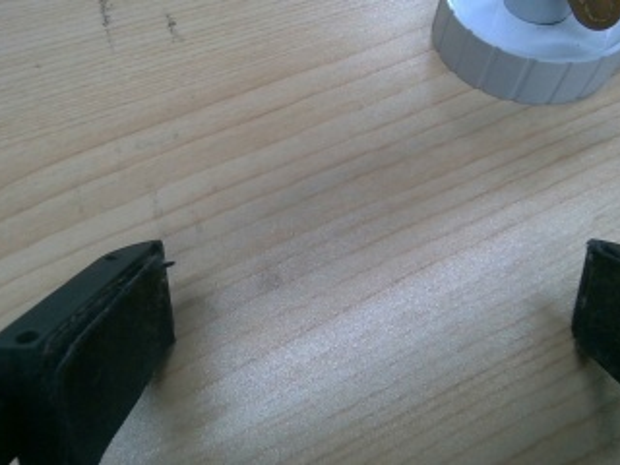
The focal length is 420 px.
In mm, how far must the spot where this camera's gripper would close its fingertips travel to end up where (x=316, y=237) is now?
15

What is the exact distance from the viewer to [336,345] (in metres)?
0.095

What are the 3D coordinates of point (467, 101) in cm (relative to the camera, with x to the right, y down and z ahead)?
(4.8, -4.0, 12.5)

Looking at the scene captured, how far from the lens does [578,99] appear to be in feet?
0.406

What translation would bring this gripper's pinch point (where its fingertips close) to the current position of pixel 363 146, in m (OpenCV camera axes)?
(0.001, -0.032, 0.006)

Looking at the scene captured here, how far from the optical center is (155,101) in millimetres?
131

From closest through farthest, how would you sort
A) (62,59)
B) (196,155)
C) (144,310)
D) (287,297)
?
(144,310), (287,297), (196,155), (62,59)

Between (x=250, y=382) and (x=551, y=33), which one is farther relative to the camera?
(x=551, y=33)

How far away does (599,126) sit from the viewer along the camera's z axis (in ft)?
0.390

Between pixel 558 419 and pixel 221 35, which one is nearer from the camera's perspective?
pixel 558 419

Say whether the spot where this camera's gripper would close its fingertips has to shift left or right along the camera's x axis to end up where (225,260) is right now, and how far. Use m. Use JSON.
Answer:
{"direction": "left", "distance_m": 0.035}

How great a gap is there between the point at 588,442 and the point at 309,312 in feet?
0.209

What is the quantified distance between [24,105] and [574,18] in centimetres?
16.8

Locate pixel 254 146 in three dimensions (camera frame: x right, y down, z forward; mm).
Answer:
(-16, -25, 121)

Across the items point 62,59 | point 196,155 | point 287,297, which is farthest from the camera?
point 62,59

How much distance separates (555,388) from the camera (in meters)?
0.088

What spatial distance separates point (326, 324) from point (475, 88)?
3.41 inches

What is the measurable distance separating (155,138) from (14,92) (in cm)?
5.2

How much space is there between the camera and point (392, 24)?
0.142 meters

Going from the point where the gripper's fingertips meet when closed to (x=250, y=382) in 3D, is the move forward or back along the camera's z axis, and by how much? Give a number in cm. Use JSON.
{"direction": "back", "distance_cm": 2.1}

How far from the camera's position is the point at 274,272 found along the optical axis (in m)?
0.104

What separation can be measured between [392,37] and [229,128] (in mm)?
63

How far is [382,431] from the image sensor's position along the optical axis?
8.6cm

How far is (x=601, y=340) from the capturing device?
0.254 feet

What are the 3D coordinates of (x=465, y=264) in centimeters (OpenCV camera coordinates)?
(3.8, 0.8, 10.2)

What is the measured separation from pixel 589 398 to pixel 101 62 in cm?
16.5

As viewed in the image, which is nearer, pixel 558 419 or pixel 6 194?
pixel 558 419
